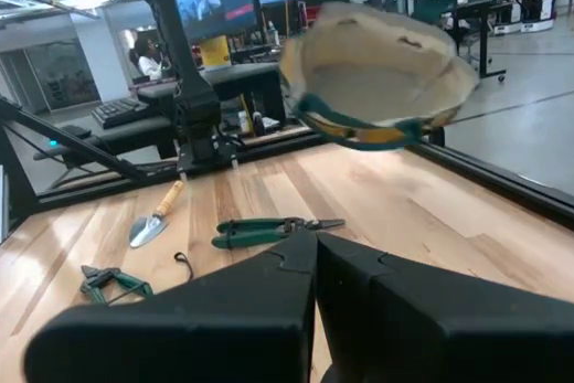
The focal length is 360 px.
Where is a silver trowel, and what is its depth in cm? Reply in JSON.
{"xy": [149, 226], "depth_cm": 53.4}
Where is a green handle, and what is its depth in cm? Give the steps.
Position in the image: (247, 238)
Edge pixels: (212, 243), (282, 234)
Span in the image = sqrt((282 - 212)**2 + (243 - 234)**2) = 71 px
True span ~ 9.1 cm
Distance = focal length * true span / span in the image = 360 * 9.1 / 71 = 46.1 cm
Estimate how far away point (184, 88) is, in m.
0.668
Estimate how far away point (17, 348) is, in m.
0.353
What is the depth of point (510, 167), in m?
2.367
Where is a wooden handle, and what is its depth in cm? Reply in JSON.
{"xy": [178, 185], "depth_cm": 63.2}
